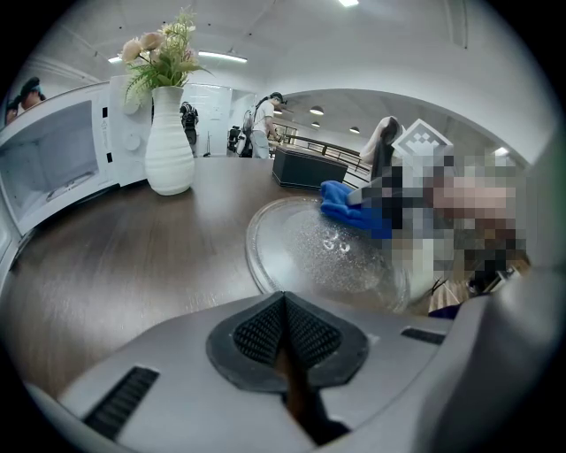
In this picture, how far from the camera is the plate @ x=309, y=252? 169 millimetres.
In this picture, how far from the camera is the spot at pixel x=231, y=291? 115 millimetres.
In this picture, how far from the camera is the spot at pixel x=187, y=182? 237 millimetres.
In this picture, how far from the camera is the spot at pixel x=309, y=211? 256 millimetres.
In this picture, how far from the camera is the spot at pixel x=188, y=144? 210 millimetres.
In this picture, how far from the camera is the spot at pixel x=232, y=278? 127 millimetres.
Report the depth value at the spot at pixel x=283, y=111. 4381 millimetres.
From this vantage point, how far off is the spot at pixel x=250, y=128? 1766 millimetres.
